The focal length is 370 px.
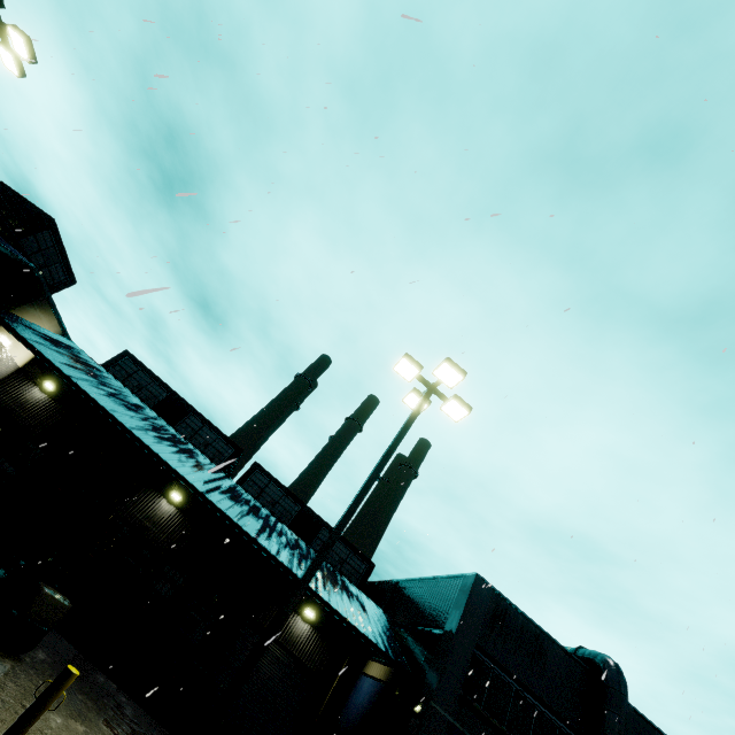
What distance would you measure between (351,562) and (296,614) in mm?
5969

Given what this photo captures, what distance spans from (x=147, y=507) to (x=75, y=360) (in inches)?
329

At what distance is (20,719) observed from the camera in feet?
15.6

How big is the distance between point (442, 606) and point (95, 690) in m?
13.3

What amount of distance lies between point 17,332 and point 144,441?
22.8 ft

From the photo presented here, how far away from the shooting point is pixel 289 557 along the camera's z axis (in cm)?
1652

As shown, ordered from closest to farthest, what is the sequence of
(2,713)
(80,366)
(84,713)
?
(2,713) < (84,713) < (80,366)

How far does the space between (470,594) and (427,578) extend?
435 cm

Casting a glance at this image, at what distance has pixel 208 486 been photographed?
1669 centimetres

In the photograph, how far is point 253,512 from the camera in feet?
61.0

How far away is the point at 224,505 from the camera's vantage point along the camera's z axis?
52.2 feet

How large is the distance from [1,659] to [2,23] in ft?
55.6

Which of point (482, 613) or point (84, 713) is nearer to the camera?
point (84, 713)

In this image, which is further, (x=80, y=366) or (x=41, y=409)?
(x=41, y=409)

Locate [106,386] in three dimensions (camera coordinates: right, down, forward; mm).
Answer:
(-13219, 959, 18594)

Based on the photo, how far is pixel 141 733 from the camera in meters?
9.86

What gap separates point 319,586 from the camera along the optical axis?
16.1m

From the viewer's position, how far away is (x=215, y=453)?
81.5 feet

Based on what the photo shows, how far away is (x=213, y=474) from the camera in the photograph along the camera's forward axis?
19.2 metres

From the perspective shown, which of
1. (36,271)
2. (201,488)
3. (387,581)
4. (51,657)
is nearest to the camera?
(51,657)

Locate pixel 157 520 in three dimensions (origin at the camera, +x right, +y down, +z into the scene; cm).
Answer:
(-1091, 798, 1912)

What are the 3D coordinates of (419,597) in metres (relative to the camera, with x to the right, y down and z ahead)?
(2.77, 12.23, 19.52)

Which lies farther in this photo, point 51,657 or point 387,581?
point 387,581
